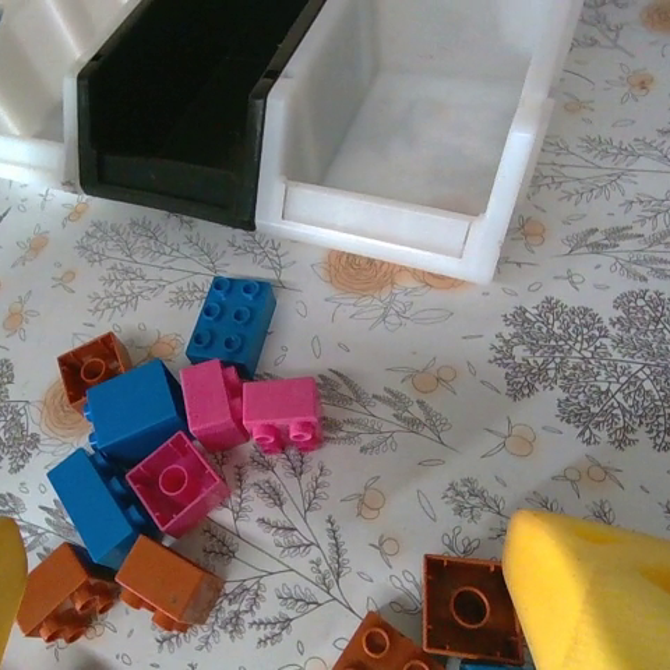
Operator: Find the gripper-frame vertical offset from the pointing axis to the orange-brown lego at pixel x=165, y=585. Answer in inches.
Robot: down by 3.9 in
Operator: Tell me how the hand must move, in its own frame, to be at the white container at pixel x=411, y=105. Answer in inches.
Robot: right by 3.9 in; up by 2.3 in; forward by 12.1 in
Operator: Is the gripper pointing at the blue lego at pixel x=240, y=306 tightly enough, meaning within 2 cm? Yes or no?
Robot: no
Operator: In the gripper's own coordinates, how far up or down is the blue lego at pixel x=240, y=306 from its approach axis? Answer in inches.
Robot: down by 1.3 in
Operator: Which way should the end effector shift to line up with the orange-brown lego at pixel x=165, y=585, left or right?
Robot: left
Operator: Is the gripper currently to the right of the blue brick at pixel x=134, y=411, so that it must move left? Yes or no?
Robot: yes
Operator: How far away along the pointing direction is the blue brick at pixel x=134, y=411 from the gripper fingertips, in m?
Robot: 0.138 m
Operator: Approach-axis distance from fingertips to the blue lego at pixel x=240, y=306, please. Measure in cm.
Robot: 18.8 cm
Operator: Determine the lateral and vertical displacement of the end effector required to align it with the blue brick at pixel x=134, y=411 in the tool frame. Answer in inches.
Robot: left by 2.2 in; down by 2.5 in
